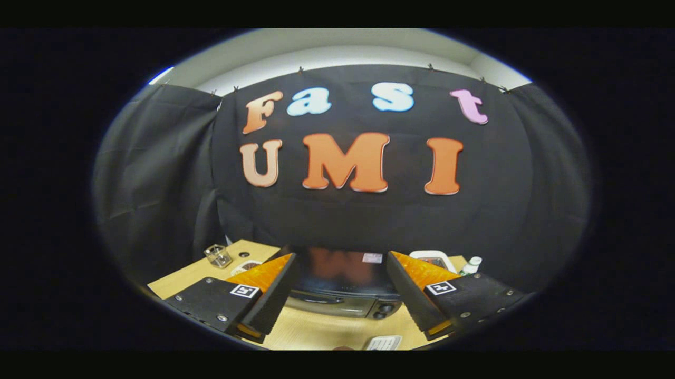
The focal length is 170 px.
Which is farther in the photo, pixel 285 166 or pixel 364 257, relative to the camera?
pixel 285 166

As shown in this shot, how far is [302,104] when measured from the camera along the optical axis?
708 millimetres

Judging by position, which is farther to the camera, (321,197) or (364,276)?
(321,197)

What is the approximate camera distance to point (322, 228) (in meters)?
0.79

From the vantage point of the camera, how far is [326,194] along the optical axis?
754 mm

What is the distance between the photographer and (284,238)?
0.85 m

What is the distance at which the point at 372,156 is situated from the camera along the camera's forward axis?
682mm

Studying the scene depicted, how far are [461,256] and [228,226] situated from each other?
141.8 cm

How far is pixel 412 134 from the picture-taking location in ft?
2.12

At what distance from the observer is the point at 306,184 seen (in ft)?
2.51

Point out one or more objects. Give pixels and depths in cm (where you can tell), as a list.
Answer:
- dark toaster oven (343, 287): 33.5 cm
- handle bar (317, 298): 30.5 cm
- wooden table (317, 329)
- small white-capped bottle (471, 265)
- small clear glass container (218, 256)

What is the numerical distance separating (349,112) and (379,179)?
1.210 feet

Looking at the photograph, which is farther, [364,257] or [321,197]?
[321,197]

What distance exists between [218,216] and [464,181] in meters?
1.49

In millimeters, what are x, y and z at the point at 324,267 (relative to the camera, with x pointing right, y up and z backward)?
(-48, -216, -423)

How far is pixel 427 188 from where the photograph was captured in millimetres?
660

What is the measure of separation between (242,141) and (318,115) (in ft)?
1.54

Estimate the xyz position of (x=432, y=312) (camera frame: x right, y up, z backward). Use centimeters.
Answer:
(4.2, -6.3, -5.4)
